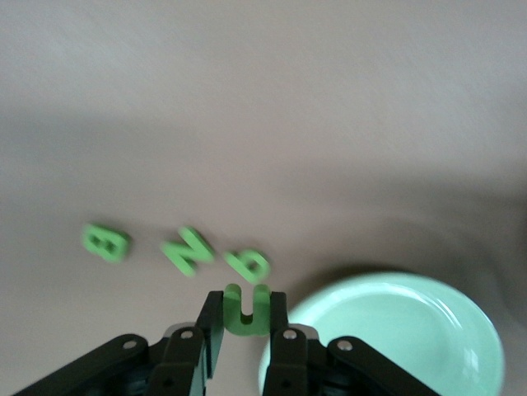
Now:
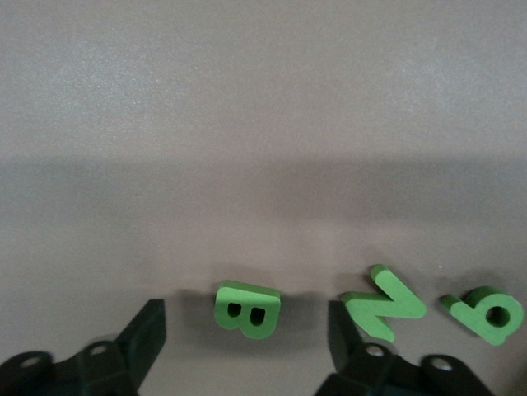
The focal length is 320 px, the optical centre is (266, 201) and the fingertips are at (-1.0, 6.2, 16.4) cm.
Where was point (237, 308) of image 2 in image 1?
[97, 241]
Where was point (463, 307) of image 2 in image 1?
[232, 258]
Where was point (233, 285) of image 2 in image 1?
[97, 226]
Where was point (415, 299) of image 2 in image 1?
[205, 250]
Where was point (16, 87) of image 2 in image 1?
out of view
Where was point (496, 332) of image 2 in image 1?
[251, 275]
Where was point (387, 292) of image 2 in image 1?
[189, 244]
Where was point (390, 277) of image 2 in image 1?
[190, 234]
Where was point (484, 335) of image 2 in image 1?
[245, 276]
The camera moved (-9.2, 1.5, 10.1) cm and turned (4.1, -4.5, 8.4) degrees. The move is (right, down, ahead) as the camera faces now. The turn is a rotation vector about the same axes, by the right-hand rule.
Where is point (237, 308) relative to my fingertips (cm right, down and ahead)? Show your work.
Same point in image 1: (97, 241)
Lens distortion: small
With the camera's turn undone = (97, 241) rotated by (-4.1, 4.5, -8.4) degrees = (135, 285)
Disparity in x = 135 - 237 = -102 px
Pixels from centre = 135 - 266 = -131 px
Depth = (focal length × move right - pixels from centre × move ahead) / disparity = (320 × (-9.2) - (-131) × 10.1) / (-102) = (-2944 - (-1323.1)) / (-102) = -1620.9 / (-102) = 15.9 cm
Right of the camera = (x - centre x) × depth / focal length = (237 - 266) × 15.9 / 320 = -1.4 cm
Down from the camera = (y - centre y) × depth / focal length = (308 - 201) × 15.9 / 320 = 5.3 cm
Offset = (right, down, depth) - fingertips = (-1.4, 5.3, 15.9) - (-1.0, 6.2, 16.4) = (-0.4, -0.9, -0.5) cm
Between the fingers? yes
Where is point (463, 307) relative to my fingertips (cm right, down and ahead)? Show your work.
Same point in image 1: (232, 258)
Lens distortion: small
With the camera's turn undone = (232, 258) rotated by (-4.1, 4.5, -8.4) degrees = (267, 284)
Disparity in x = 267 - 463 = -196 px
Pixels from centre = 267 - 266 = 1 px
Depth = (focal length × move right - pixels from centre × move ahead) / disparity = (320 × (-9.2) - 1 × 10.1) / (-196) = (-2944 - 10.1) / (-196) = -2954.1 / (-196) = 15.1 cm
Right of the camera = (x - centre x) × depth / focal length = (463 - 266) × 15.1 / 320 = 9.3 cm
Down from the camera = (y - centre y) × depth / focal length = (307 - 201) × 15.1 / 320 = 5.0 cm
Offset = (right, down, depth) - fingertips = (9.3, 5.0, 15.1) - (-1.0, 6.2, 16.4) = (10.3, -1.2, -1.3) cm
Between the fingers? no
